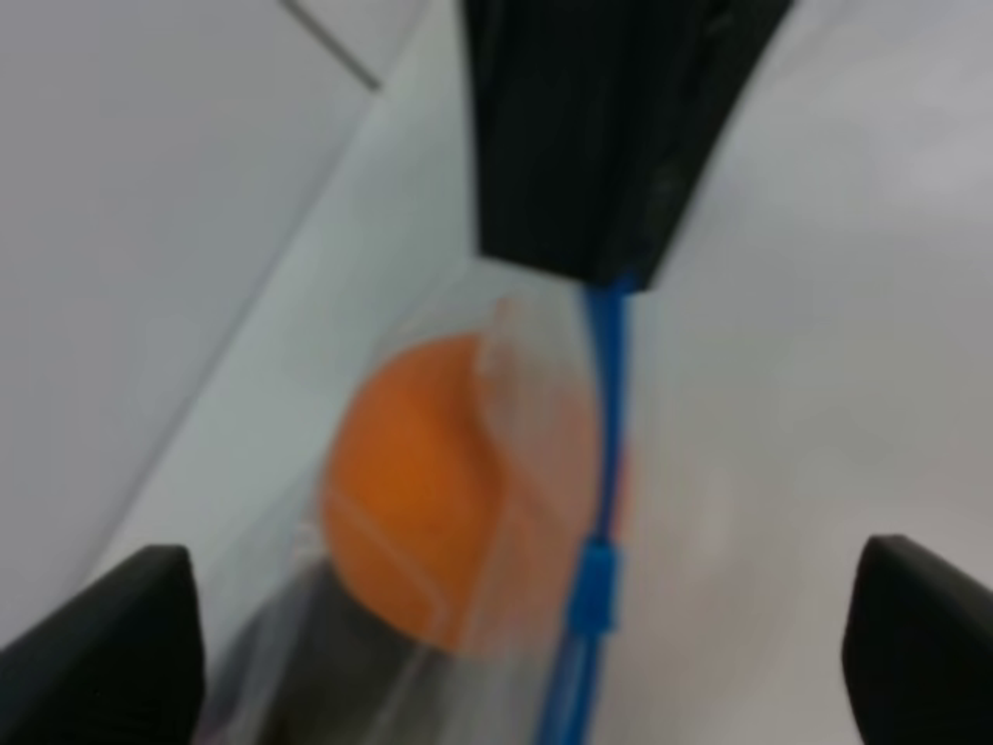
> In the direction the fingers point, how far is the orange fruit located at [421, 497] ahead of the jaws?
10.8 cm
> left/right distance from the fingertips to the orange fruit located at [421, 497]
Left: 2.4 cm
